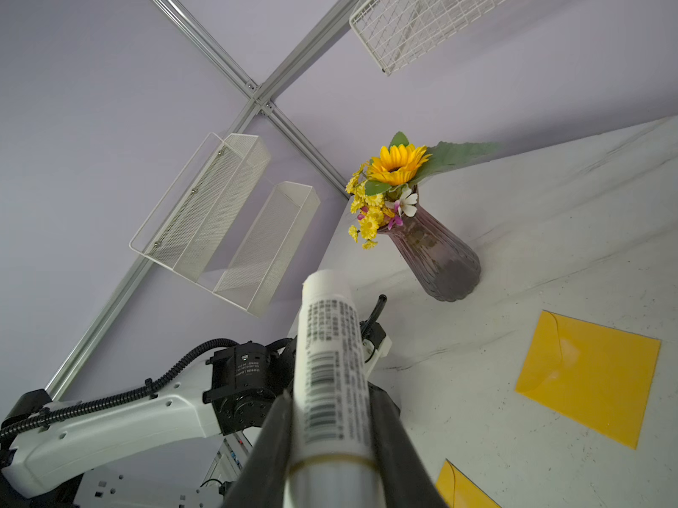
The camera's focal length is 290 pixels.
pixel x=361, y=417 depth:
79mm
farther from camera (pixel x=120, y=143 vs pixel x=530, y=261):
pixel x=120, y=143
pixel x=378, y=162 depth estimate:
358mm
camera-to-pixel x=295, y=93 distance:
730mm
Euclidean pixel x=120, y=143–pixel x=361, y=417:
761mm
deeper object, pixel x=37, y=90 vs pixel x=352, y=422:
pixel x=37, y=90
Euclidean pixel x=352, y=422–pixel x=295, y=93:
791mm
